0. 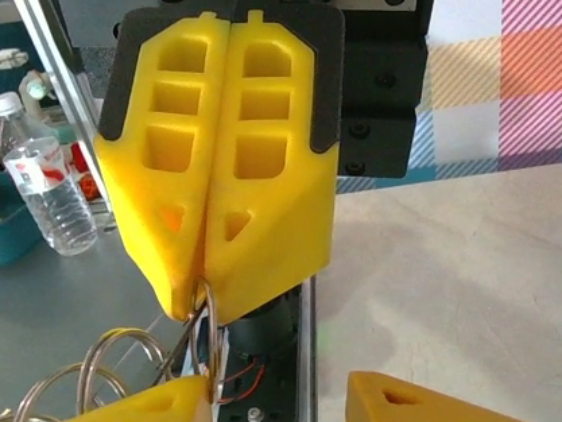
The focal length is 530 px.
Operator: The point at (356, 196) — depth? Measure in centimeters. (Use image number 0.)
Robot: 72 centimeters.
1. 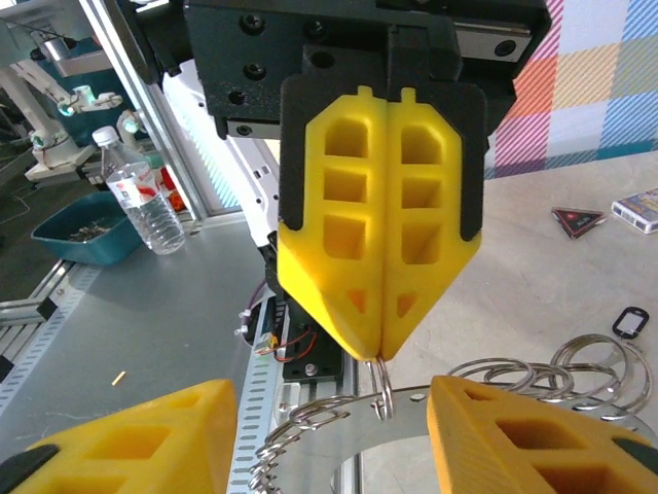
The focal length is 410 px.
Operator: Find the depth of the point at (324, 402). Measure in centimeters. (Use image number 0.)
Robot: 46 centimeters.
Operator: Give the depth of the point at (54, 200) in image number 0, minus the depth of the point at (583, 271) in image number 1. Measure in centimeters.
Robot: 19 centimeters.
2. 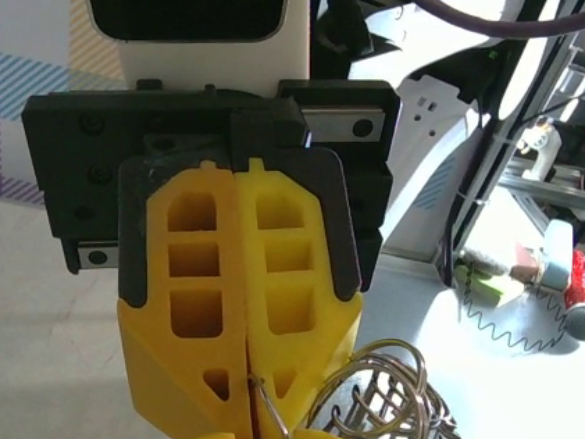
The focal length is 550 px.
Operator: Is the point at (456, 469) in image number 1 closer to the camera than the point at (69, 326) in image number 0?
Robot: Yes.
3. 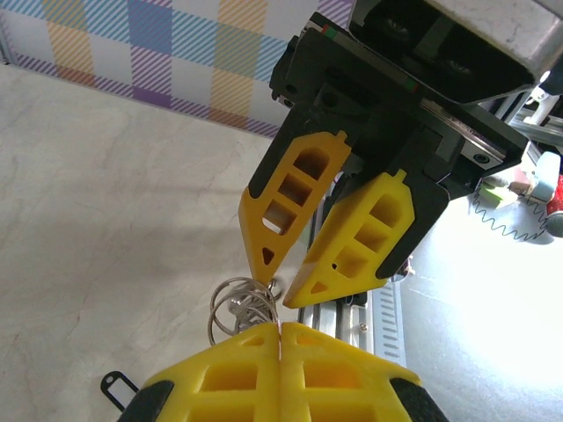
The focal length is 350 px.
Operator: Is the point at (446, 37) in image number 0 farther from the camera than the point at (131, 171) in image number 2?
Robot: Yes.
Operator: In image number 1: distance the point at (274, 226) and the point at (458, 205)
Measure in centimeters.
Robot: 33 centimeters.
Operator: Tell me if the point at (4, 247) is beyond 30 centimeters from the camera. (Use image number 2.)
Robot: Yes.
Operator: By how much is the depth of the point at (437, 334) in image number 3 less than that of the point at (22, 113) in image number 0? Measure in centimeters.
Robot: 19 centimeters.
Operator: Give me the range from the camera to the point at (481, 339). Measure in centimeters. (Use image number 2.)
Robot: 70 centimeters.
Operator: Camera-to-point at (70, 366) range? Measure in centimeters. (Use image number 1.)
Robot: 56 centimeters.
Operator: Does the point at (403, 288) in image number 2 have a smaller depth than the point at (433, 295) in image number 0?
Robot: No.
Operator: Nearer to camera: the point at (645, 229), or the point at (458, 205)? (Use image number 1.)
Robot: The point at (458, 205).
